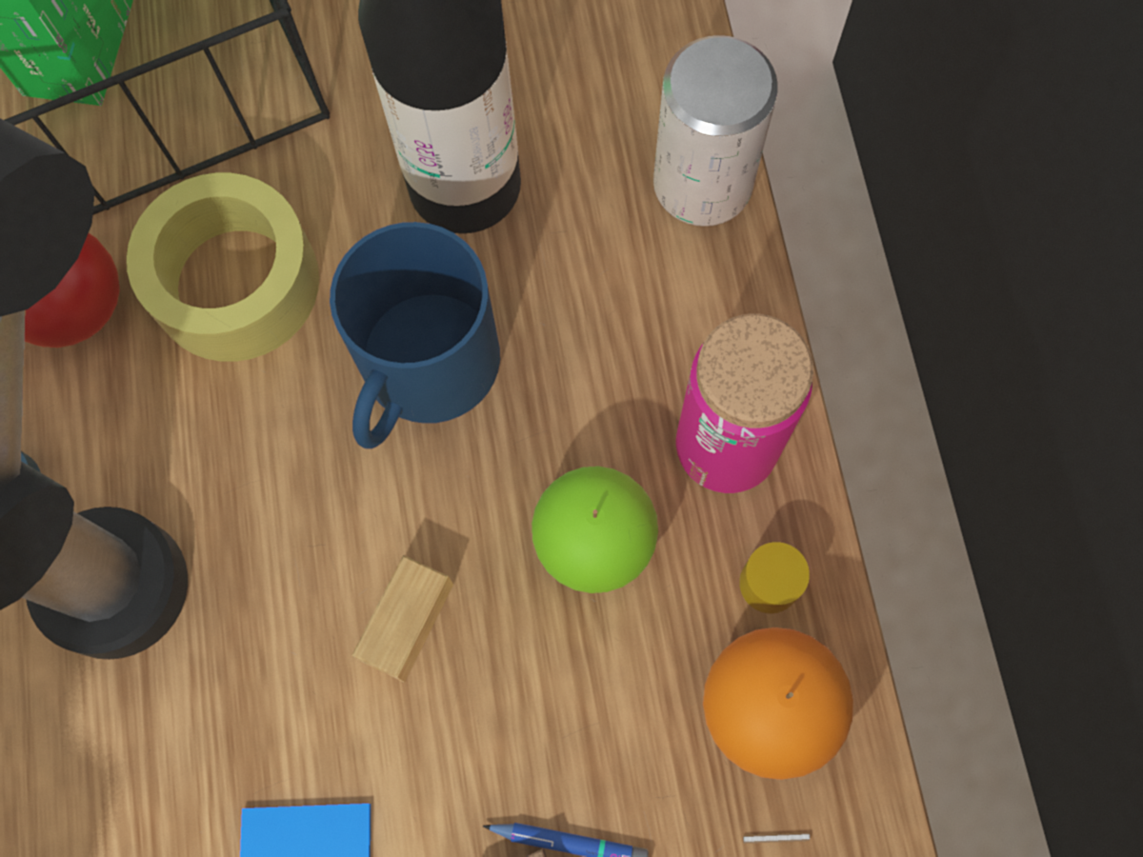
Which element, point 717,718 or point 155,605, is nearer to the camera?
point 717,718

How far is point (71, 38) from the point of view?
0.80 metres

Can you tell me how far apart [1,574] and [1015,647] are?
3.459ft

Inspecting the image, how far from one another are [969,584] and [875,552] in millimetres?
108

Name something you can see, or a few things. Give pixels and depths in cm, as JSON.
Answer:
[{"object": "block", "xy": [403, 618], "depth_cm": 71.3}]

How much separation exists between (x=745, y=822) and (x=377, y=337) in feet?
1.22

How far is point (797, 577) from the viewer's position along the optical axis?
714mm

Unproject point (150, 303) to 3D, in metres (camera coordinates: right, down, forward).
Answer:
(-0.257, -0.076, 0.756)

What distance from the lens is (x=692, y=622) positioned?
741 mm

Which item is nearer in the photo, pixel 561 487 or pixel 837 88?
pixel 561 487

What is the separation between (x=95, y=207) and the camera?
0.82 m

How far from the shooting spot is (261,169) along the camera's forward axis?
0.84m

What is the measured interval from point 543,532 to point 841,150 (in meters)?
1.01

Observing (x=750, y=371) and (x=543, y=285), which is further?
(x=543, y=285)

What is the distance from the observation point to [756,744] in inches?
25.82

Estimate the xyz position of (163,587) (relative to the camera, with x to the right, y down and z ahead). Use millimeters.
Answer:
(-236, 92, 717)

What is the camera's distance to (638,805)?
27.98 inches

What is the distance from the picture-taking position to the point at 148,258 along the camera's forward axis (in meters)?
0.76
